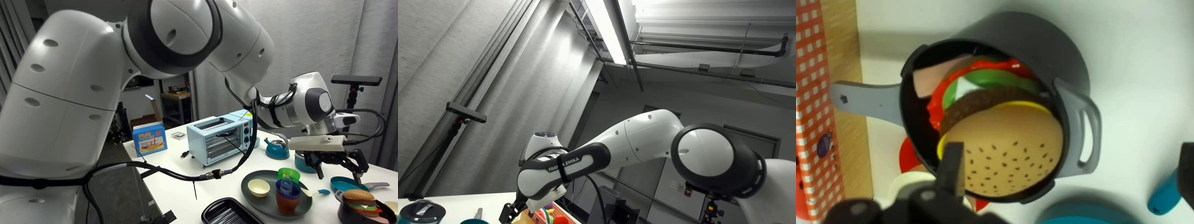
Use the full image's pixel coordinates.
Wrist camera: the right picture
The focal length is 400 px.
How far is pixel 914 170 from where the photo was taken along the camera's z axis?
1.162 ft

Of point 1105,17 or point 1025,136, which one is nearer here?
point 1025,136

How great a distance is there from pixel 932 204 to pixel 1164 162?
245 mm

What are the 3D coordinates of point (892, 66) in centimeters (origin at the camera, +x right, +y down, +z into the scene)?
(-9.2, -4.1, 35.4)

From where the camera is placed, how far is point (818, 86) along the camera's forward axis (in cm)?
29.8

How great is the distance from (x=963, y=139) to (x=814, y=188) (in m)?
0.17

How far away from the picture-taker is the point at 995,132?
207 millimetres

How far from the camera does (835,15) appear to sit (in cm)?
30.7

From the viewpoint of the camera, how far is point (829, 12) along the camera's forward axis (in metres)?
0.30

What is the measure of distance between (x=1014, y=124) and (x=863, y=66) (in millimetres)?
212

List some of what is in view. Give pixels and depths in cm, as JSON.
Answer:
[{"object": "toy burger", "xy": [1002, 152], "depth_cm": 21.0}, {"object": "round black pot", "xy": [1041, 38], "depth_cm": 24.7}, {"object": "checked box", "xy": [809, 76], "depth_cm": 28.5}]

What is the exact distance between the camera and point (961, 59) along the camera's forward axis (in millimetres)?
238

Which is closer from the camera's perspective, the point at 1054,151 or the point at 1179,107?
the point at 1054,151

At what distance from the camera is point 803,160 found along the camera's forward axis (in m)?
0.30

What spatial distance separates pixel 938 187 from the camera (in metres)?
0.12

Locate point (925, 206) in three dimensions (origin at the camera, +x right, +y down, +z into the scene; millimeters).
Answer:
(-19, 26, 111)

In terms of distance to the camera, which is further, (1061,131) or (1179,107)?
(1179,107)

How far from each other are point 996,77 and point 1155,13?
12.4 centimetres
